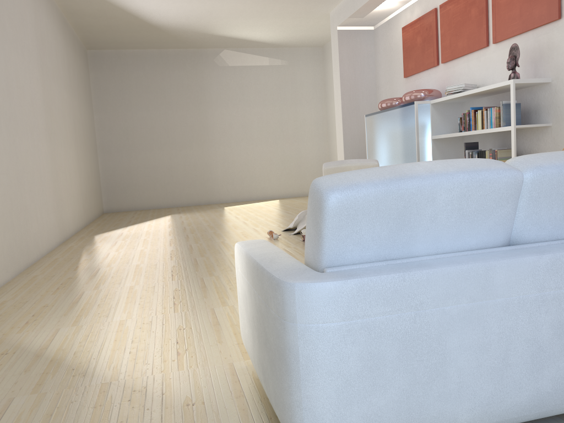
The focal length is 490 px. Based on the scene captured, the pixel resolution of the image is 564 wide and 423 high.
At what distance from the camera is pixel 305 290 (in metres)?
1.27

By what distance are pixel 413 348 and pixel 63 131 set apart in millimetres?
7096

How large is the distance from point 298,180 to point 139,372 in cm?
999

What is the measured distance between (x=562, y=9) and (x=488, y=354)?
186 inches

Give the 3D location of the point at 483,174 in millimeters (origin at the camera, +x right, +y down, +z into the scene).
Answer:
(587, -108, 1423)

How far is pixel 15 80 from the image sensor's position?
5050mm

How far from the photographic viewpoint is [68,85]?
26.2 feet

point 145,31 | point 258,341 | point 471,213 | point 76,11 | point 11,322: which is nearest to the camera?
point 471,213

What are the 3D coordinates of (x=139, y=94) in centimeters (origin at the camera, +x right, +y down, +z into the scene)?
(-320, -263, 1096)

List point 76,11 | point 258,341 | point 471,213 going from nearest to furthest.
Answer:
point 471,213, point 258,341, point 76,11

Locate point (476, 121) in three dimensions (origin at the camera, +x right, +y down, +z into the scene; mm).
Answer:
(2260, -1048, 5685)

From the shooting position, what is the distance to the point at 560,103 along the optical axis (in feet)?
16.2

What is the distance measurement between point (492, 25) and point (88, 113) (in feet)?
25.4

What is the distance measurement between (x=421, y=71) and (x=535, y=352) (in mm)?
6652

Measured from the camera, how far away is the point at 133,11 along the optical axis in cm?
830

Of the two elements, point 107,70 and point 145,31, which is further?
point 107,70

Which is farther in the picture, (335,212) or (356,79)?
(356,79)

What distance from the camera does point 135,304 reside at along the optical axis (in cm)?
328

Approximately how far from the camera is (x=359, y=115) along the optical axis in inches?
355

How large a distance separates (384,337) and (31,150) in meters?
5.20

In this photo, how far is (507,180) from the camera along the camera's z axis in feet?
4.74

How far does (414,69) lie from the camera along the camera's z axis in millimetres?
7602

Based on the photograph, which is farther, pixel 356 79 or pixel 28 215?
pixel 356 79
